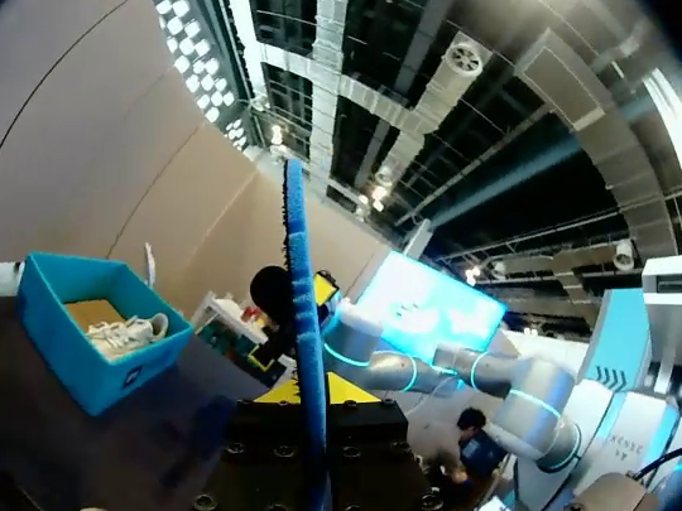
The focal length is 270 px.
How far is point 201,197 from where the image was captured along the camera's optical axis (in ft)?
7.589

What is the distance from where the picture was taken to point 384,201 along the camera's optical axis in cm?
773.9

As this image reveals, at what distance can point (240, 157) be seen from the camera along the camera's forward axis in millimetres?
2440

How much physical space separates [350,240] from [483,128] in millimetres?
4006

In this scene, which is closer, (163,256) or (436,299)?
(436,299)

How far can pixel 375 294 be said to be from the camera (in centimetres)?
205.5

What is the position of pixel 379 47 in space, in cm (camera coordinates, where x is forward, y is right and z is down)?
(383.3, 81.1, -389.6)

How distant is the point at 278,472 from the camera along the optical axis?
0.055 meters

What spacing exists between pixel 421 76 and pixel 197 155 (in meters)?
4.227

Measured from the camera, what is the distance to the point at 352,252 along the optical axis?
7.997ft

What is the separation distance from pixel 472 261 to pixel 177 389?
796.5cm

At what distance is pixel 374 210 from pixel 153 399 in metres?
7.928

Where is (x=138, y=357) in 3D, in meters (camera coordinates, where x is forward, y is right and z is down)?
(0.332, -0.342, 0.170)

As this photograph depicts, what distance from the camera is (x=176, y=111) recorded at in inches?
62.99

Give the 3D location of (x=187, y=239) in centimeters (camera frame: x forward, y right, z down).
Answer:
(238.8, -154.5, -18.7)

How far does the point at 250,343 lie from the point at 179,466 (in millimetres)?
1443

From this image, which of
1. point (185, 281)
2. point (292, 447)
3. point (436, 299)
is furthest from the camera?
point (185, 281)

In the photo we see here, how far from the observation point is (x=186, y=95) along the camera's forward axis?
155.7 cm

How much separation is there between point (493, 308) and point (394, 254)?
0.892m

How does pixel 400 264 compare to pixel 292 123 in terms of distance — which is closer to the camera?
pixel 400 264

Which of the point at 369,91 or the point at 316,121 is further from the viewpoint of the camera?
the point at 316,121

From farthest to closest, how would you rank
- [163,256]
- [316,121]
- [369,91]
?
1. [316,121]
2. [369,91]
3. [163,256]

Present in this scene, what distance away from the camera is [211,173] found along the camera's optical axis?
7.502 ft
